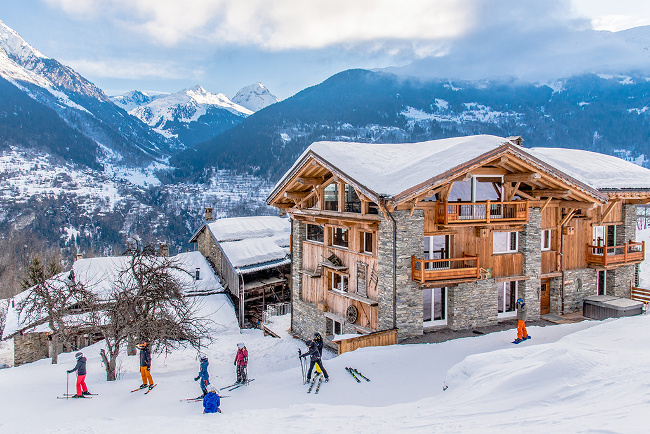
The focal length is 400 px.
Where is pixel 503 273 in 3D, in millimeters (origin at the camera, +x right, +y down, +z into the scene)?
(8050, 2554, 18219)

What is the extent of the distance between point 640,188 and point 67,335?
29883mm

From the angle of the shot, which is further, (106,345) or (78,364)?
(106,345)

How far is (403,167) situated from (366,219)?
269 centimetres

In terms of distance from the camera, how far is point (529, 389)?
8477mm

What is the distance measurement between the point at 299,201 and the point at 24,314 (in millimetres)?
20236

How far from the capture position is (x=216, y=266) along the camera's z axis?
3747 centimetres

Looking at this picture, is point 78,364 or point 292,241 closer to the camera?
point 78,364

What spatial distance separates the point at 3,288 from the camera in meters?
49.0

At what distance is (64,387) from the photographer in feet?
50.6

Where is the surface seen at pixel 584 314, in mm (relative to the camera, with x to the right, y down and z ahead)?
(12548, 4731, 19500)

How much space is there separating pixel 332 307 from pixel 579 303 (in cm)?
1240

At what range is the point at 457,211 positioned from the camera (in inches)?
635

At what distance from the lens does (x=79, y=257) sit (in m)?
38.8

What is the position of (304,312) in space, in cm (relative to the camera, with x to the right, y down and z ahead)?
(-116, 539, 2267)

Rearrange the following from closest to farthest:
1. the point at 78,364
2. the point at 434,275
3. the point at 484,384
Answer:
the point at 484,384 → the point at 78,364 → the point at 434,275

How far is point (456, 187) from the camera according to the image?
17297mm

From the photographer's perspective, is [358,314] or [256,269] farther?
[256,269]

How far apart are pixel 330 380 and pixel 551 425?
734 cm

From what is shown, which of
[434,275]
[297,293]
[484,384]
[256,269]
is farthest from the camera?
[256,269]

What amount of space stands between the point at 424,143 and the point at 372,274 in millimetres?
7401

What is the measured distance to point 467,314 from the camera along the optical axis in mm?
17469

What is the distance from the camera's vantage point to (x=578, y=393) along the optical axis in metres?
7.95
